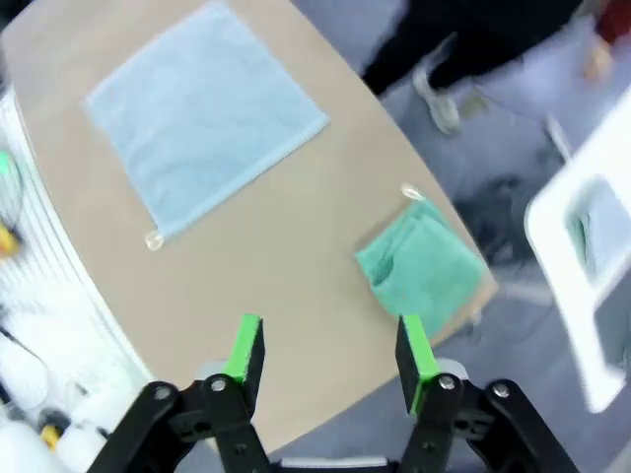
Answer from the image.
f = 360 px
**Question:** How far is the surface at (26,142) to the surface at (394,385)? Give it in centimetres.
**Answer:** Roughly 165.6cm

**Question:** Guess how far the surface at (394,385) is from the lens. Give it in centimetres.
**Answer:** Roughly 151.7cm

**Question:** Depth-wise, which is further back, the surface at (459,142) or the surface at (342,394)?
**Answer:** The surface at (459,142)

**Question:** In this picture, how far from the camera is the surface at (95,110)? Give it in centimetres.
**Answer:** Roughly 55.3cm

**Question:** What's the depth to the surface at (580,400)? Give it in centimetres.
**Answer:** Roughly 159.3cm

